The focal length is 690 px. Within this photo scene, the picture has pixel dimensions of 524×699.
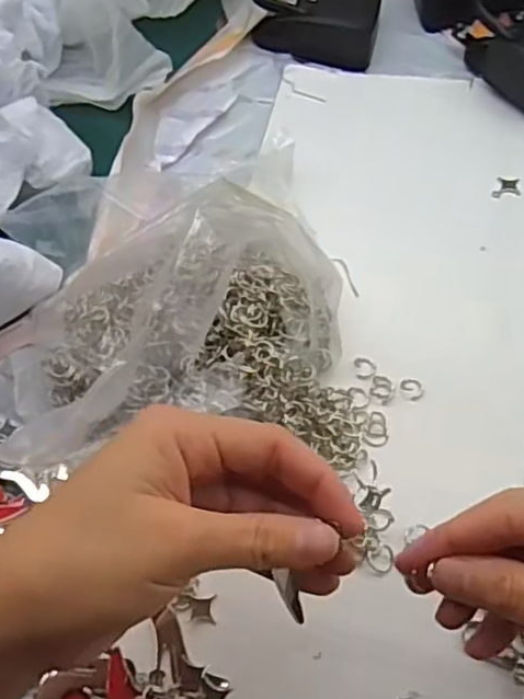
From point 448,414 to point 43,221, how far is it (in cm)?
26.5

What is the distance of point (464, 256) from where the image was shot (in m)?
0.42

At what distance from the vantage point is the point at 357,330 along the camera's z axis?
397mm

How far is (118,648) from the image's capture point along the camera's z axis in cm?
30.8

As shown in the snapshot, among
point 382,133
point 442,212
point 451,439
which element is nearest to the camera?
point 451,439

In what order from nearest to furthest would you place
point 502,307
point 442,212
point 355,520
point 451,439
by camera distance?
1. point 355,520
2. point 451,439
3. point 502,307
4. point 442,212

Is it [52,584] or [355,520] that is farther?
[355,520]

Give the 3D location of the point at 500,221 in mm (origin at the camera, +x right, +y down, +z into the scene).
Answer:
(151, -81, 435)

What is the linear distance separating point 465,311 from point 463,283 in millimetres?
21

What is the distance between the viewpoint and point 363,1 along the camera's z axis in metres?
0.53

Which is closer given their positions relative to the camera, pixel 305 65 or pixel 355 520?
pixel 355 520

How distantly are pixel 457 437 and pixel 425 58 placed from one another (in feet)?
1.06

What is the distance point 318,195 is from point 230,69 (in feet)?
0.49

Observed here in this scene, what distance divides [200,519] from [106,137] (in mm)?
375

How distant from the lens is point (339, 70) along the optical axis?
1.747 ft

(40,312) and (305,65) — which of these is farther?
(305,65)

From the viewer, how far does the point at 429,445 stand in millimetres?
356

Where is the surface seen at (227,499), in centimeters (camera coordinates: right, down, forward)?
(-1.3, 5.8, 26.7)

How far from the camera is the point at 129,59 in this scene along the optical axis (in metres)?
0.50

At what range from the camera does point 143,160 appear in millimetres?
485

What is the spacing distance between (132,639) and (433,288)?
25.3 cm

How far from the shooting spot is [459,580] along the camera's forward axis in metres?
0.23

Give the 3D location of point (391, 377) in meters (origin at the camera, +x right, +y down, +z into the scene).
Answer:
(0.072, 0.015, 0.379)
